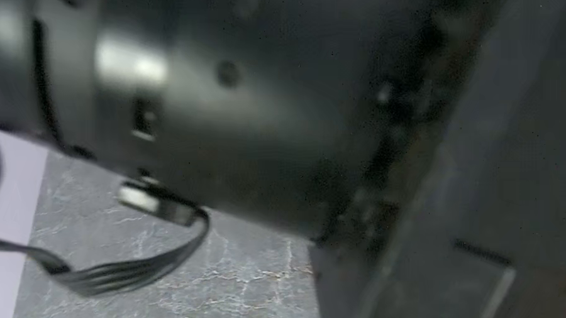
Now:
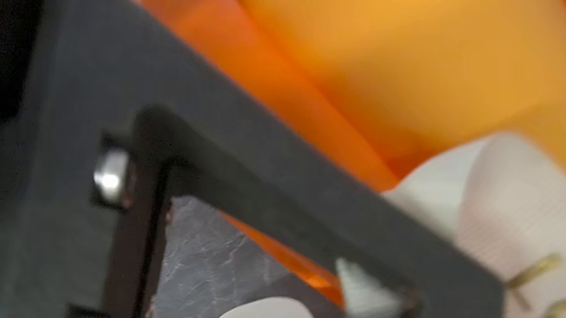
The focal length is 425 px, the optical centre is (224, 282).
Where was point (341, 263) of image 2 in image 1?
moved
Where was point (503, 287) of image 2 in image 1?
out of view
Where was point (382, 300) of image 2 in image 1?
moved
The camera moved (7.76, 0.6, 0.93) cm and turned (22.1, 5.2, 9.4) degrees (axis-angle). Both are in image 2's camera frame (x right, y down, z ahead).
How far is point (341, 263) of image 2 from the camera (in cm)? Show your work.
In image 1: it moved, so can't triangulate
Depth ~ 7.4 cm
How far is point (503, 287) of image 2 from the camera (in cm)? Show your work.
In image 1: out of view, so can't triangulate
Depth ~ 6.9 cm
